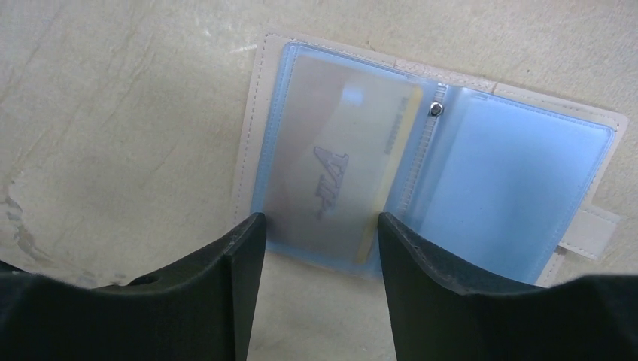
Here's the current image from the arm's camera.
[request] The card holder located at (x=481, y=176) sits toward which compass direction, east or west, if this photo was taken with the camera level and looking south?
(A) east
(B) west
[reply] B
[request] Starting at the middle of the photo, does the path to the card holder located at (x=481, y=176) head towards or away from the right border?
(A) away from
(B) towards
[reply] B
